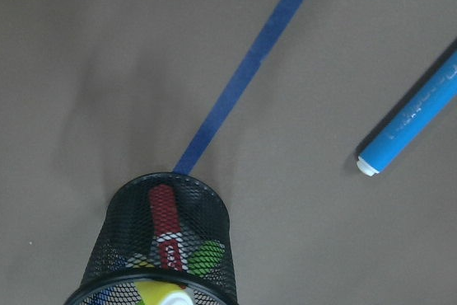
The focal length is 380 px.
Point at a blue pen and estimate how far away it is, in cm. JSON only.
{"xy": [439, 89], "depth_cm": 19.9}
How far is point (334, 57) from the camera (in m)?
0.202
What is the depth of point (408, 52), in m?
0.200
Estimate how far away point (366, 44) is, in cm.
19.9
